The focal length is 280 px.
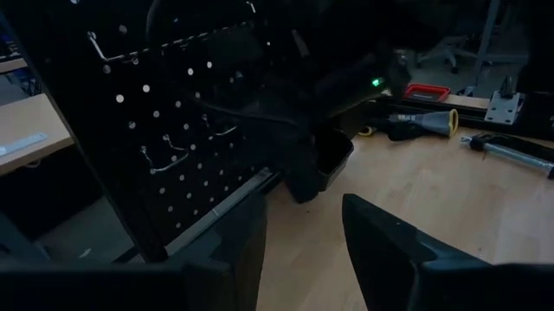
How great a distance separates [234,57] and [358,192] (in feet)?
1.018

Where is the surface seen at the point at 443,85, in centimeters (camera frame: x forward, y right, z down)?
(276.2, 163.8, -72.8)

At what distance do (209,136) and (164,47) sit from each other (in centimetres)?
13.3

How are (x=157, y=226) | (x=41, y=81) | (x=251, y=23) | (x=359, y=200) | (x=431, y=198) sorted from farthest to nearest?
(x=431, y=198), (x=251, y=23), (x=157, y=226), (x=41, y=81), (x=359, y=200)

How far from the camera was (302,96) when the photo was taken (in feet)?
0.841

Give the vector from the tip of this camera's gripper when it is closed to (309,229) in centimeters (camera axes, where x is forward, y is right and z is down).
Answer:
(33.6, 3.9, 9.4)

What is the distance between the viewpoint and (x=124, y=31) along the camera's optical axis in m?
0.291

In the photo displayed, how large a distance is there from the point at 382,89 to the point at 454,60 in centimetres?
360.7

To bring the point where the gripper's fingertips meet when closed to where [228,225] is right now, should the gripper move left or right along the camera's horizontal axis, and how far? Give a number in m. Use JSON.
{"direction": "left", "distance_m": 0.024}

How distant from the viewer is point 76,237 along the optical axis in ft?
5.916

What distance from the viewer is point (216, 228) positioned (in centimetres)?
7.4

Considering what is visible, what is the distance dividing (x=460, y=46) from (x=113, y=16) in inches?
154.23

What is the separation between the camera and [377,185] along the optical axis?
510 millimetres

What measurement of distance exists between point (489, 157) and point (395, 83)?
1.379 feet

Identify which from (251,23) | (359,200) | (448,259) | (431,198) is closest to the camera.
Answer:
(448,259)

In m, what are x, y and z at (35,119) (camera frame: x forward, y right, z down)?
(1.096, -0.964, -0.153)

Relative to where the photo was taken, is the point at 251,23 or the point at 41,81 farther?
the point at 251,23

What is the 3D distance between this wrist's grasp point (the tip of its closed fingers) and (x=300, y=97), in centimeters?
16.6

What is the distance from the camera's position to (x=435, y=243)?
0.067m

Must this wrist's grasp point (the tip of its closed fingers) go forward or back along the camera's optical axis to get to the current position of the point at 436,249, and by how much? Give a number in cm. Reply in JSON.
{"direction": "back", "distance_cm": 4.6}

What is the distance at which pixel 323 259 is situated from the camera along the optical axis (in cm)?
39.5

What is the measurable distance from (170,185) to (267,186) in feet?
0.645

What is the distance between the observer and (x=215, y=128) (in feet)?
1.374

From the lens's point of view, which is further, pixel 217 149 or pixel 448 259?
pixel 217 149

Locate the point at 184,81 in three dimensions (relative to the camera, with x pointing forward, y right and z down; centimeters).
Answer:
(36.1, -12.1, -9.9)

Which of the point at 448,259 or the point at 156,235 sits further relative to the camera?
the point at 156,235

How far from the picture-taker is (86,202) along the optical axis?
6.658ft
